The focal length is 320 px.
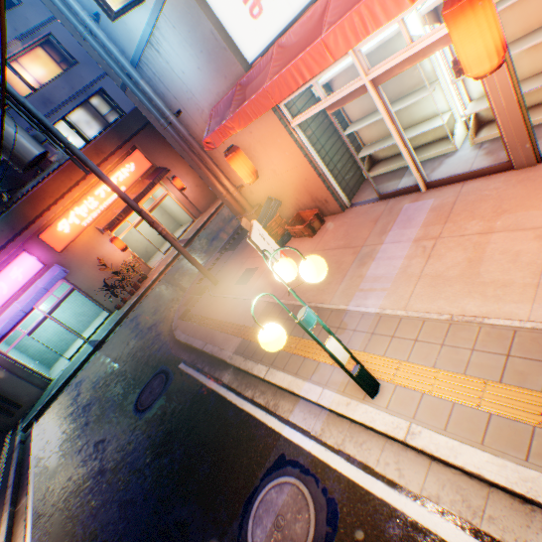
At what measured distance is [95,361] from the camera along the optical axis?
14.1 metres

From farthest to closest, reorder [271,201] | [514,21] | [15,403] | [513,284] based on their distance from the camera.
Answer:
[15,403] → [271,201] → [514,21] → [513,284]

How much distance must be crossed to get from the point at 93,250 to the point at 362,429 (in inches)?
673

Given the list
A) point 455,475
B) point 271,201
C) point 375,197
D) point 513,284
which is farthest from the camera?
point 271,201

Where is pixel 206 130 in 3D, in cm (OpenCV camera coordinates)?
(-149, -324, 744)

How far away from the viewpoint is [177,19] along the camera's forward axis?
644cm

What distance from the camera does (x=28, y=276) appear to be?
1517 cm

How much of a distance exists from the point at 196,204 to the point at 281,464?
17.8m

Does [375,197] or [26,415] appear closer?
[375,197]

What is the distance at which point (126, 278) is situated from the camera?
17.9 metres

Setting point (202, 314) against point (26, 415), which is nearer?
point (202, 314)

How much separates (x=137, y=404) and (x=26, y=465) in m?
6.16

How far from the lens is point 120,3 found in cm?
599

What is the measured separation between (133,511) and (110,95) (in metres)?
19.3

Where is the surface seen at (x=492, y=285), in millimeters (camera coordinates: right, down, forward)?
(2846, 191, 4103)

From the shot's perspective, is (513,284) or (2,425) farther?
(2,425)

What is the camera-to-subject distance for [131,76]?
7970 mm

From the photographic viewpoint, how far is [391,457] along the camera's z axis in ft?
11.9

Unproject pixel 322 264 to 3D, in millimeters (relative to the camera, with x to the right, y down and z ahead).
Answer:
(494, -58, 3092)

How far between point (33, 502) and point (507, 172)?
44.8 ft

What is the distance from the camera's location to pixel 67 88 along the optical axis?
53.5 feet

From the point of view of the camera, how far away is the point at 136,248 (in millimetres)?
21198

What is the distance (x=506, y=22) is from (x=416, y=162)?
238 centimetres
